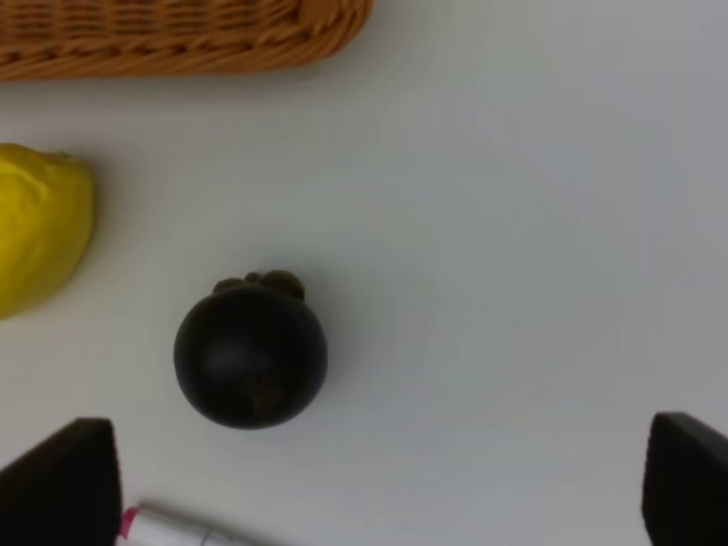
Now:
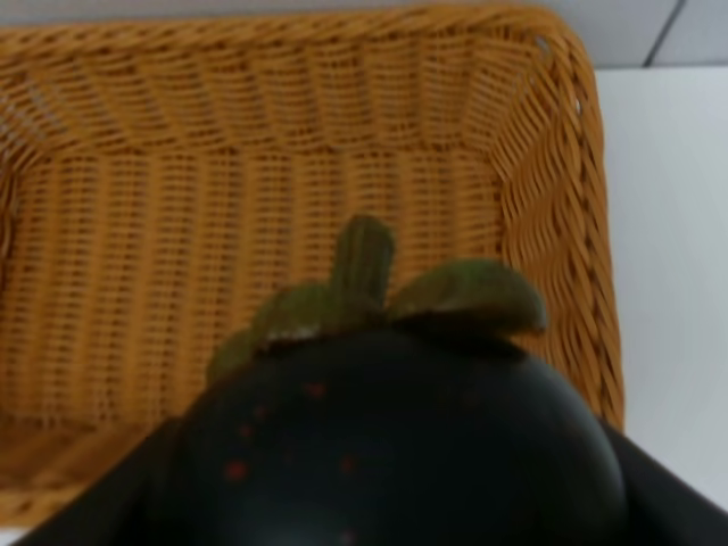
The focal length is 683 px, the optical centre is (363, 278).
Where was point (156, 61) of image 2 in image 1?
out of view
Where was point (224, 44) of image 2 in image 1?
out of view
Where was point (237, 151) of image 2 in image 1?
out of view
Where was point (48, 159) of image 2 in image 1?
out of view
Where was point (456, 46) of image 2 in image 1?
out of view
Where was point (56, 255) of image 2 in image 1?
out of view
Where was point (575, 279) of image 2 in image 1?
out of view
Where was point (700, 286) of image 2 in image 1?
out of view
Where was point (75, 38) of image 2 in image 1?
out of view
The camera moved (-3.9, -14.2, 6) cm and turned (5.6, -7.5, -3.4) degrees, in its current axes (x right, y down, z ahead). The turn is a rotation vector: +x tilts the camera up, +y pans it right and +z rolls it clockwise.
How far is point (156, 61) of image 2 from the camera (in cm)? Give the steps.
Match in image 1: out of view, so can't triangulate
Depth ≈ 28.7 cm
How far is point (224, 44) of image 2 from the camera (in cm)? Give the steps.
Match in image 1: out of view, so can't triangulate
Depth ≈ 27.8 cm
